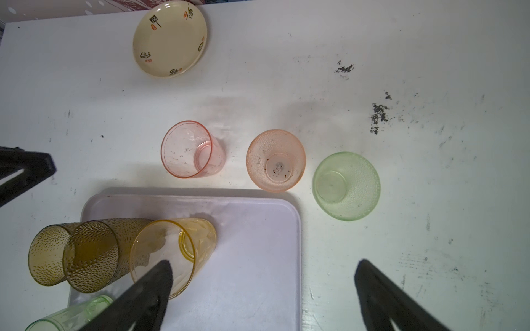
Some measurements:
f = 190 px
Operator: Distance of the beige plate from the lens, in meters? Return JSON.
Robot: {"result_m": 0.366}
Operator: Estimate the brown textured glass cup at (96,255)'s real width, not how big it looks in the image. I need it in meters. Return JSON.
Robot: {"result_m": 0.081}
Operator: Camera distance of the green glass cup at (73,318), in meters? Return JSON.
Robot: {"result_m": 0.254}
